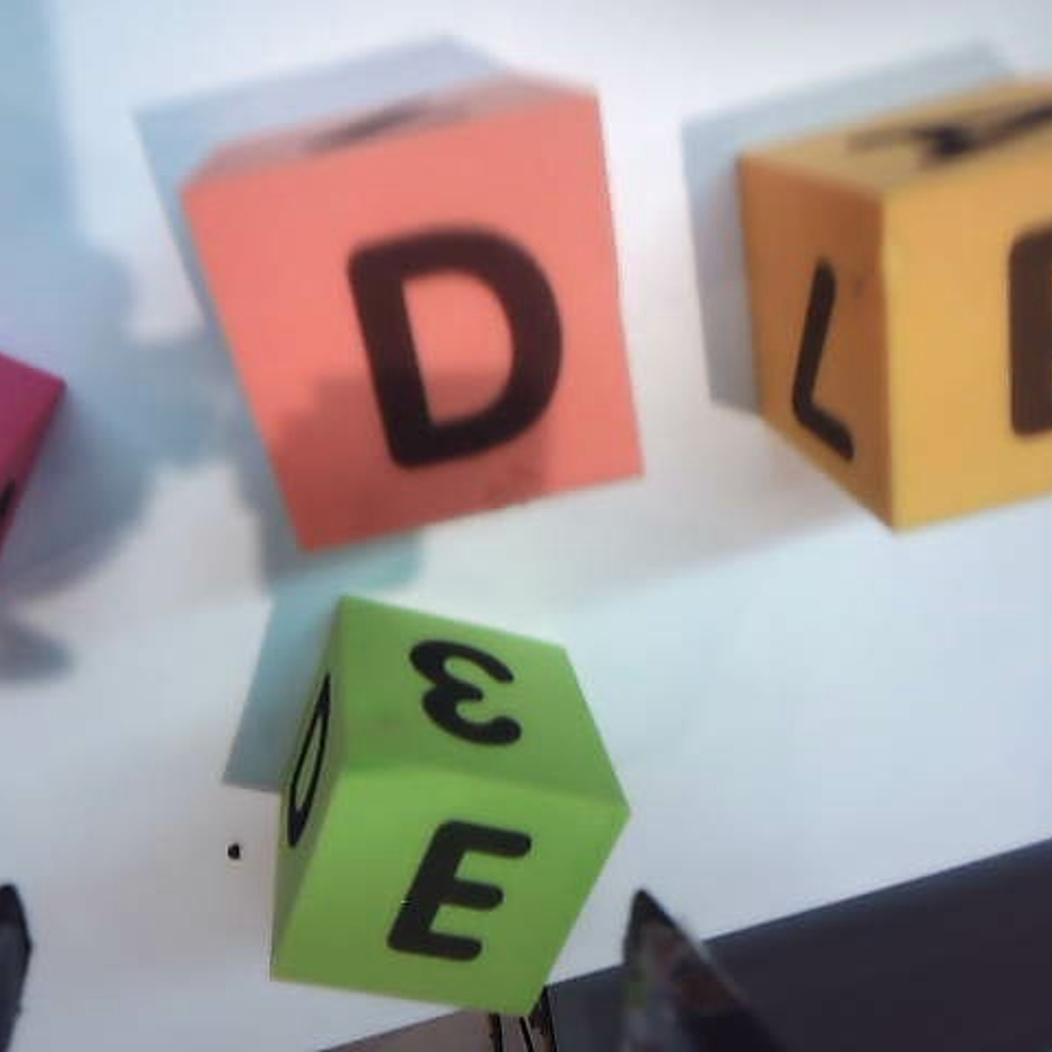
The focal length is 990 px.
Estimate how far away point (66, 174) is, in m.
0.160
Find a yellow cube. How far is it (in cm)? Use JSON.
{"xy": [923, 242], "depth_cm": 12.6}
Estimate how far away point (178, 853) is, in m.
0.226
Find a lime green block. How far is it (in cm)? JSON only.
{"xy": [452, 809], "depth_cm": 16.1}
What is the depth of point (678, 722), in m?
0.221
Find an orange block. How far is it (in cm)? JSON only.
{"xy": [408, 261], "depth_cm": 12.0}
